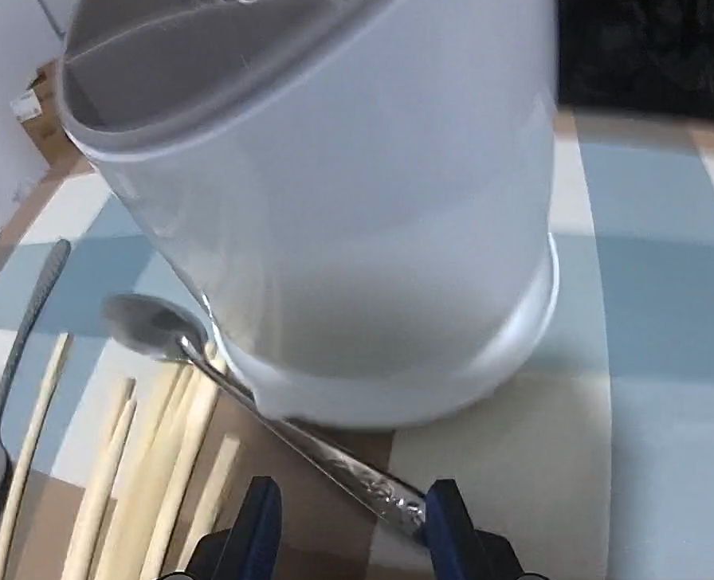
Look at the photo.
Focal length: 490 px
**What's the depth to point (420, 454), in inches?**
Looks like 4.8 in.

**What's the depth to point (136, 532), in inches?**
Looks like 4.8 in.

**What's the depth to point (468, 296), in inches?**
Looks like 4.0 in.

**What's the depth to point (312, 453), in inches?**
Looks like 5.0 in.

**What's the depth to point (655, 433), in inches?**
Looks like 4.3 in.

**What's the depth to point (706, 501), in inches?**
Looks like 3.7 in.

